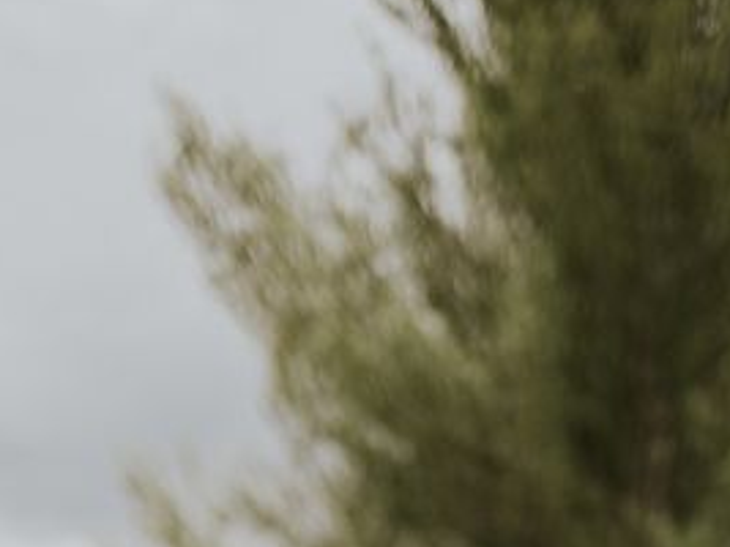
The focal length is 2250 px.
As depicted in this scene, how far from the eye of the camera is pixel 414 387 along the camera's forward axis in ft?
46.4

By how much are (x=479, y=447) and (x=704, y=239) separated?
73.9 inches

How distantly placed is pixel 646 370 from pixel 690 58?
1.91m

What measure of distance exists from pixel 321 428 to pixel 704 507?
269 centimetres

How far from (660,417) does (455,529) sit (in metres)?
1.48

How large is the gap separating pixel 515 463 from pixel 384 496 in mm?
998

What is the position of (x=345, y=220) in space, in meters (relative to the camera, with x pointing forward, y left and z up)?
(14.85, 0.13, 0.35)

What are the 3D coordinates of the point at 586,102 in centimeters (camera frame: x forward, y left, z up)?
(1360, -133, 103)

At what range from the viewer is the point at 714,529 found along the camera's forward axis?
13.0 m

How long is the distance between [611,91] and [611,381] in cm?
175

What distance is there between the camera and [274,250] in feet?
49.4

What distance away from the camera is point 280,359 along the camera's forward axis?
14.7 meters

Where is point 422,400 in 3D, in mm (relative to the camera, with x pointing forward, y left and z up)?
(14108, -360, -797)

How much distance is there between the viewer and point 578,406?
13.6m

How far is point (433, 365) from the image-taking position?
1415cm

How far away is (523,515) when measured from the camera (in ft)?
45.0

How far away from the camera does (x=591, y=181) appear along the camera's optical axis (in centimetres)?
1368

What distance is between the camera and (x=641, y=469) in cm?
1375
